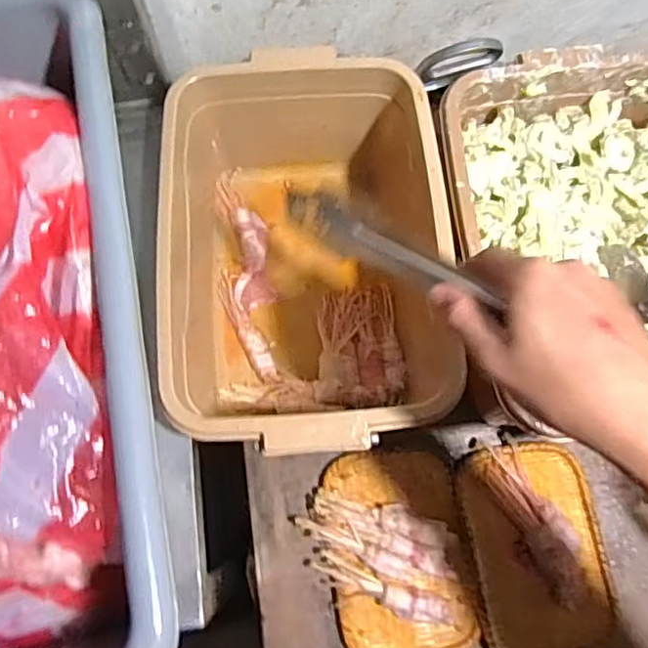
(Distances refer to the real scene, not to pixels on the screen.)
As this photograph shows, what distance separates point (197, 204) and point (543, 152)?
37.2 cm

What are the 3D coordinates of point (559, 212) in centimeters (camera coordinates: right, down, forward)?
(23.2, -11.4, 60.6)

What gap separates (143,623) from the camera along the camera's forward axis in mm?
360

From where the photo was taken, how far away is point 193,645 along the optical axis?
1.125 metres

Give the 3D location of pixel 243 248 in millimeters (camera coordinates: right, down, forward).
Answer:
(-90, -89, 688)

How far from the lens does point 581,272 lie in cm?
33.5

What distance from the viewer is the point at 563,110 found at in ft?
1.986

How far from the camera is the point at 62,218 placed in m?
0.418

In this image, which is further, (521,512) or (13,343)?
(521,512)

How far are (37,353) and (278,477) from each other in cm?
32.4

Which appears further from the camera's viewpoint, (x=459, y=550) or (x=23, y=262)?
(x=459, y=550)

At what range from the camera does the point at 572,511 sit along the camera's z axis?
64.2 cm

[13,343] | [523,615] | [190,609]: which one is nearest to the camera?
[13,343]

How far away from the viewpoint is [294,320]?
684 millimetres

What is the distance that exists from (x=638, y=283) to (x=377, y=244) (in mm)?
277

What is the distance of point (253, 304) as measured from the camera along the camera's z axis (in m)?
0.683

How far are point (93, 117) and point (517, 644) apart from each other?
577 millimetres

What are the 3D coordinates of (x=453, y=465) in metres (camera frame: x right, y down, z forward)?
(0.129, 0.135, 0.643)

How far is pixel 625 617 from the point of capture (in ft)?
2.032

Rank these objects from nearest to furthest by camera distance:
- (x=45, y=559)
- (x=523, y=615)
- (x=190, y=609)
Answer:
1. (x=45, y=559)
2. (x=190, y=609)
3. (x=523, y=615)

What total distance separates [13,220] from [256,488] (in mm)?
363

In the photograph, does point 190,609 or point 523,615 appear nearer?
point 190,609

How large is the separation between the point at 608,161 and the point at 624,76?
0.080 metres
